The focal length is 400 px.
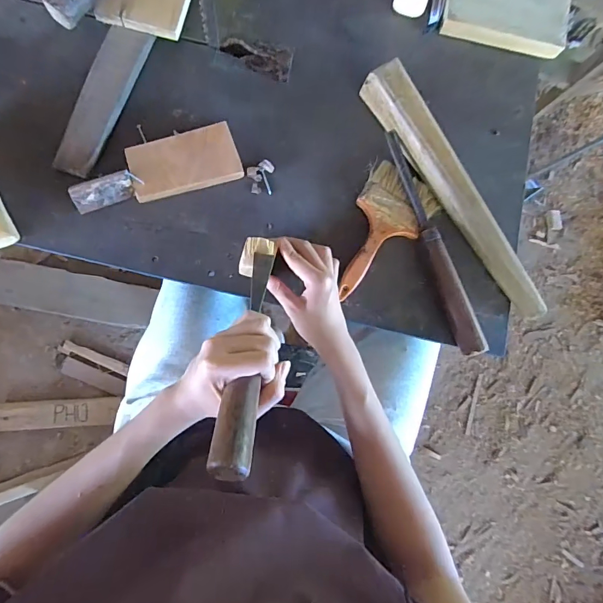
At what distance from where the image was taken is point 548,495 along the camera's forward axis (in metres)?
1.313

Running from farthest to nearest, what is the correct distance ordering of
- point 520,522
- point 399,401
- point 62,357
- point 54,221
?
point 520,522 > point 62,357 > point 399,401 > point 54,221

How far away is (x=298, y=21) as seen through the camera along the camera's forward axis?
546mm

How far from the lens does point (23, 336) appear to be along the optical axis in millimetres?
1075

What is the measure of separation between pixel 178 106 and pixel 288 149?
15.2 centimetres

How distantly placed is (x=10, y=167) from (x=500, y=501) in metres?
1.473

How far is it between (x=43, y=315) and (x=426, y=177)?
42.53 inches

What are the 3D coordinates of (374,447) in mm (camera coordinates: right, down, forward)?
(73, 147, 413)

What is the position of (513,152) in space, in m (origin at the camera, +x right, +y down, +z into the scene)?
(0.287, -0.204, 0.563)

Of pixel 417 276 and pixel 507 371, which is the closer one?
pixel 417 276

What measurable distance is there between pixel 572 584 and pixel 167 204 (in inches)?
62.14

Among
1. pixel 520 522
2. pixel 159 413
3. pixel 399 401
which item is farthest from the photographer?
pixel 520 522

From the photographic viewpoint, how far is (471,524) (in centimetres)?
124.5

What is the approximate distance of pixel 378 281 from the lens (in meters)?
0.514

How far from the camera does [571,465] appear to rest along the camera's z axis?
1.340 m

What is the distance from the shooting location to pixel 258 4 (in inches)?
21.32

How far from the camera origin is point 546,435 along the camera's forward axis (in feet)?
4.396

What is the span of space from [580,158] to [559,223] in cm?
25.7

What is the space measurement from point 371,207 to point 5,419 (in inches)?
45.31

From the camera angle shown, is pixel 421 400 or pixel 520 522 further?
pixel 520 522

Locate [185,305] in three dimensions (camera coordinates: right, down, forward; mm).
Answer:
(-159, 4, 529)

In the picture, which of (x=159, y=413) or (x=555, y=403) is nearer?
(x=159, y=413)

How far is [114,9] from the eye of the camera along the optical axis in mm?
475
